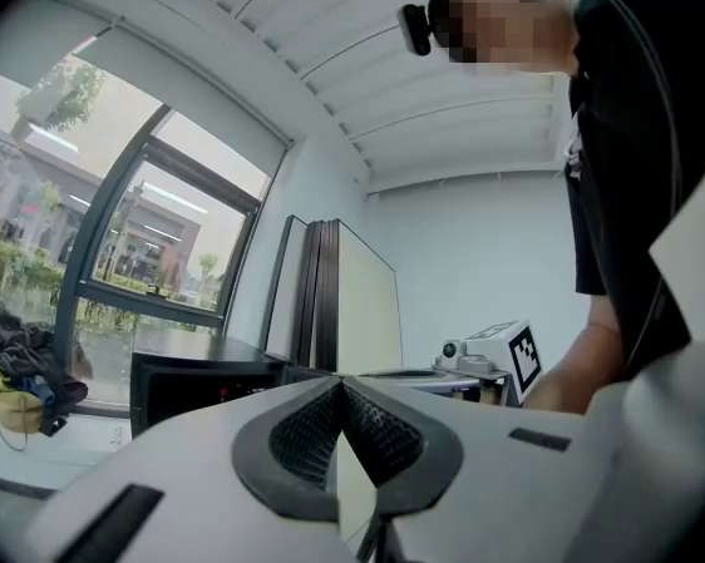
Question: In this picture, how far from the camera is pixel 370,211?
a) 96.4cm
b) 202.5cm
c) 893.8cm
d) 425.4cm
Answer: b

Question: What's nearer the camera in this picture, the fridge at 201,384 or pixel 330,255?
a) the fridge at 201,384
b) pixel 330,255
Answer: a

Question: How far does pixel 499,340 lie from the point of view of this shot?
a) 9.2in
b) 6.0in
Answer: b

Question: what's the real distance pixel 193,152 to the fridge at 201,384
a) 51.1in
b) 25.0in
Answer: a

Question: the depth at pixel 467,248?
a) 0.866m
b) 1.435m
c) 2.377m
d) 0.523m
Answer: b

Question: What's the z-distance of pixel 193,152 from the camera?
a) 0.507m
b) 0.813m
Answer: b

